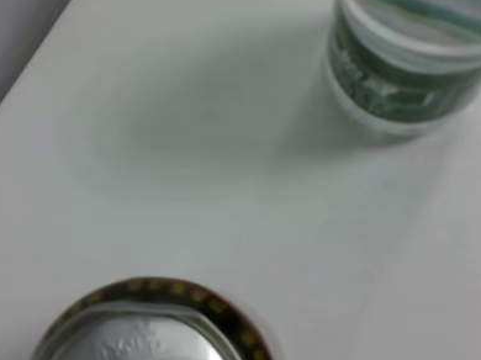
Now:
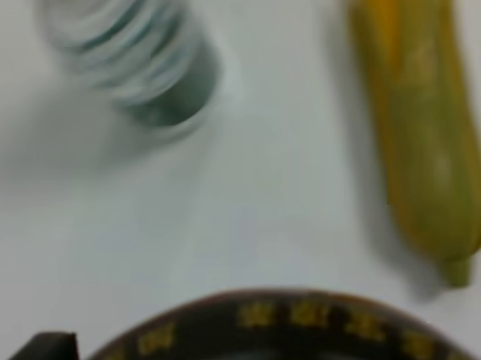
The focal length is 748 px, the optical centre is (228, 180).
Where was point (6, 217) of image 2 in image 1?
[150, 192]
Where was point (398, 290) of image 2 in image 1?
out of view
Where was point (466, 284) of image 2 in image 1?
out of view
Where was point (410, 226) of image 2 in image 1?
out of view
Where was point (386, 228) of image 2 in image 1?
out of view
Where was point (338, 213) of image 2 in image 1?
out of view
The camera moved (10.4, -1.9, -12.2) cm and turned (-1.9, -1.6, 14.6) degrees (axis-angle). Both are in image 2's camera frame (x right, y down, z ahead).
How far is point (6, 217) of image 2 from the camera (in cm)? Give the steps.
In image 1: (150, 192)
Lens distortion: small
Corrected for the turn = (150, 192) rotated by (1.9, 1.6, -14.6) degrees = (173, 184)
Shift in x = 173 - 6 = 167 px
Pixels from centre = 173 - 228 = -55 px
Depth = (focal length * move right - pixels from centre * move ahead) / shift = (748 * 10.4 - (-55) * (-12.2)) / 167 = (7779.2 - 671) / 167 = 7108.2 / 167 = 42.6 cm
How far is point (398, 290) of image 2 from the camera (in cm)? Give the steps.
In image 1: out of view, so can't triangulate
Estimated depth ≈ 37.4 cm
